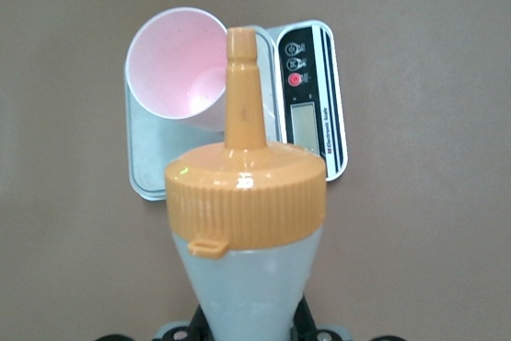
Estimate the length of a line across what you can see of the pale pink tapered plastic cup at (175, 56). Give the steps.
Physical span ≈ 7.6 cm
Edge pixels: (174, 119), (177, 8)
Span in pixels = √((177 − 174)² + (119 − 8)²) = 111 px
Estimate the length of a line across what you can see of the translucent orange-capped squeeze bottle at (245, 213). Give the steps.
Physical span ≈ 4.4 cm
Edge pixels: (168, 213), (324, 213)
Span in pixels = 324 − 168 = 156 px
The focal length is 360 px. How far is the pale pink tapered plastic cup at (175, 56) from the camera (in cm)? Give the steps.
Distance from the camera = focal length × physical span ÷ span in pixels = 360 × 7.6 ÷ 111 = 24.6 cm
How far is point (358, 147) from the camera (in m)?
0.328
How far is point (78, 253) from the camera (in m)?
0.374
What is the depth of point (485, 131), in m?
0.308
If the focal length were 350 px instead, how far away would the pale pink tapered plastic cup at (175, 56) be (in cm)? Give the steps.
Distance from the camera = focal length × physical span ÷ span in pixels = 350 × 7.6 ÷ 111 = 24.0 cm
